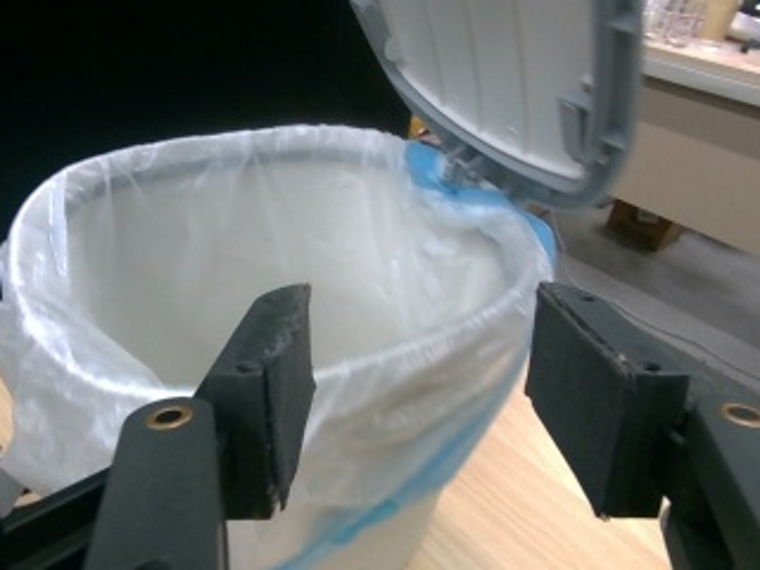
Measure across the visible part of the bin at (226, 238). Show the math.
Real size ≈ 20.8 cm
Opposite edges: (11, 231), (492, 422)
Size in the image = sqrt((492 - 11)^2 + (422 - 231)^2) = 518 px
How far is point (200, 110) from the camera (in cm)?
123.6
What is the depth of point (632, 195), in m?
1.486
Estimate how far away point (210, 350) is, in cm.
35.5
